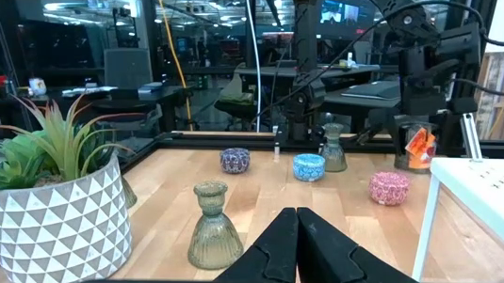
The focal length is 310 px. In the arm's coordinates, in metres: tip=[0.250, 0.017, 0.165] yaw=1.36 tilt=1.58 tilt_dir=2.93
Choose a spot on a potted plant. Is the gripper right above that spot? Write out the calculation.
Potted plant: pixel (48, 194)
Spot straight below the gripper: below the picture
Offset right in the picture ≈ -0.212 m
Offset up in the picture ≈ 0.160 m
Picture right, in the arm's axes = (cos(yaw), sin(yaw)) = (cos(1.36), sin(1.36)) = (0.209, 0.978)
Picture up, in the arm's axes = (-sin(yaw), cos(yaw)) = (-0.978, 0.209)
Move = offset right × picture right + offset up × picture up = -0.212 × (0.209, 0.978) + 0.160 × (-0.978, 0.209) = (-0.201, -0.174) m
New position = tip + move = (0.250, 0.017) + (-0.201, -0.174) = (0.049, -0.157) m
Distance to move = √((-0.201)² + (-0.174)²) = 0.266 m
Lined up (within 0.02 m)? 0.266 ≥ 0.02, so no
